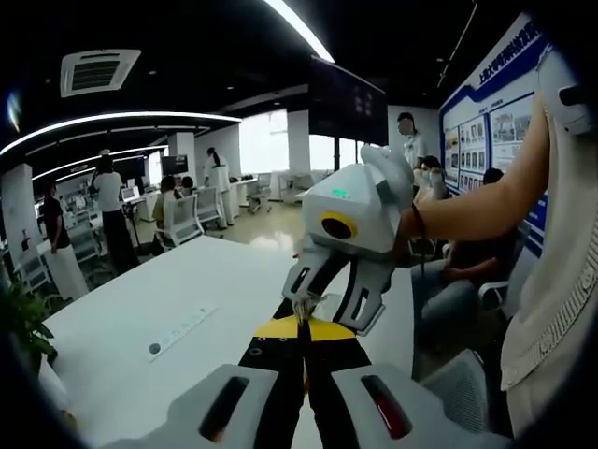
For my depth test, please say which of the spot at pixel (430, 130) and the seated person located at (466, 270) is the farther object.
The spot at pixel (430, 130).

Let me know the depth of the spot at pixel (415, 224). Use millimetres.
221 mm.

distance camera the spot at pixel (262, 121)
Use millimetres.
5003 mm.

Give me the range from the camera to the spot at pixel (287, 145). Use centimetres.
497 cm.

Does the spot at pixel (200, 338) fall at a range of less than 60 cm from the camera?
Yes.

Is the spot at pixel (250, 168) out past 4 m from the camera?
Yes.

